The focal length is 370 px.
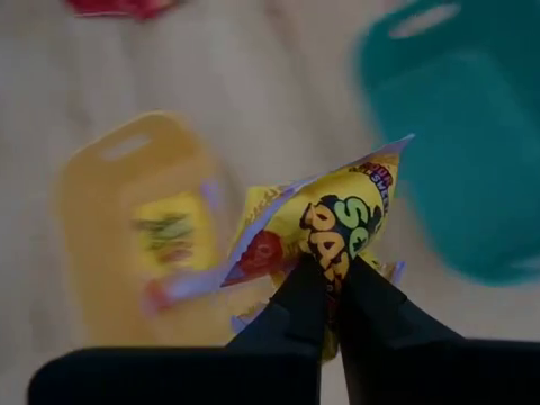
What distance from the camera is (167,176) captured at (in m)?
0.29

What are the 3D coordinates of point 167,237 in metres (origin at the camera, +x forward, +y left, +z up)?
(0.274, 0.076, -0.026)

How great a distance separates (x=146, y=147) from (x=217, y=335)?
143 millimetres

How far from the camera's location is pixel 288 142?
0.26m

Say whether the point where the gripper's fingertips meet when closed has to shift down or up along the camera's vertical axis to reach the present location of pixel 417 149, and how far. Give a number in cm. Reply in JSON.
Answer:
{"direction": "up", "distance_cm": 5.4}

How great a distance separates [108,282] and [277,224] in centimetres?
20.7

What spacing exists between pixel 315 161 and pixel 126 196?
0.497 ft

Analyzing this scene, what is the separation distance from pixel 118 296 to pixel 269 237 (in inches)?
8.02

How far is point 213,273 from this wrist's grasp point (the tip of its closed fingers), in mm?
163

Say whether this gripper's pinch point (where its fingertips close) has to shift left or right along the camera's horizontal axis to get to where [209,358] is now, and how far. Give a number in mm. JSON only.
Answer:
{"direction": "left", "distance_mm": 21}

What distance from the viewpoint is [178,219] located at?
10.83 inches

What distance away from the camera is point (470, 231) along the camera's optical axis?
0.22 m

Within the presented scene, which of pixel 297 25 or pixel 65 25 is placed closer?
pixel 297 25

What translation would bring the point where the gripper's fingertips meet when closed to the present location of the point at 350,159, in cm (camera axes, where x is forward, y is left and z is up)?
(13.9, -4.0, 4.9)

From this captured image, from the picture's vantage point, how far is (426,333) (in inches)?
2.32

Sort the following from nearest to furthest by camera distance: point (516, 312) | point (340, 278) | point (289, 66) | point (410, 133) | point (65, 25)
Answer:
point (340, 278), point (516, 312), point (410, 133), point (289, 66), point (65, 25)

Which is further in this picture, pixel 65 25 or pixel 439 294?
pixel 65 25

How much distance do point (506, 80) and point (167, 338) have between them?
0.29 m

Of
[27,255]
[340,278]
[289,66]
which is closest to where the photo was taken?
[340,278]

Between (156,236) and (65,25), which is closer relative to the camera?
(156,236)

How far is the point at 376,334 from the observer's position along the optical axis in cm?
6.0

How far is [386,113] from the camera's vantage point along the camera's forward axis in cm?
24.6

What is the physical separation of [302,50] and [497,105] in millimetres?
139

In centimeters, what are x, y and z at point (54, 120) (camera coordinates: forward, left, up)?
(33.0, 19.0, 7.2)

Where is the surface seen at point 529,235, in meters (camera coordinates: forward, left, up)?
(0.207, -0.153, -0.020)

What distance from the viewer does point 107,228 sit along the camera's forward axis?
0.28 meters

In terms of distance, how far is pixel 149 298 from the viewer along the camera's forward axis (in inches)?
10.69
